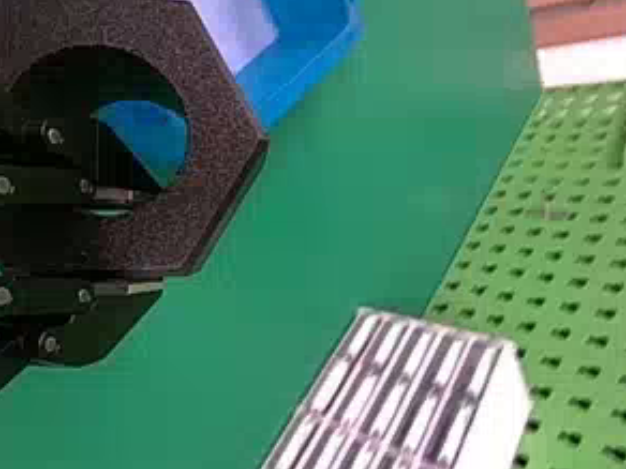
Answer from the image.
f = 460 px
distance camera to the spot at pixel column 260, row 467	545 millimetres
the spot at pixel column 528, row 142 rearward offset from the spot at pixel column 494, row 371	514 millimetres
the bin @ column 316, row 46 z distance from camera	437 millimetres
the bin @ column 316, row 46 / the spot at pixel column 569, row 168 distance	679 millimetres
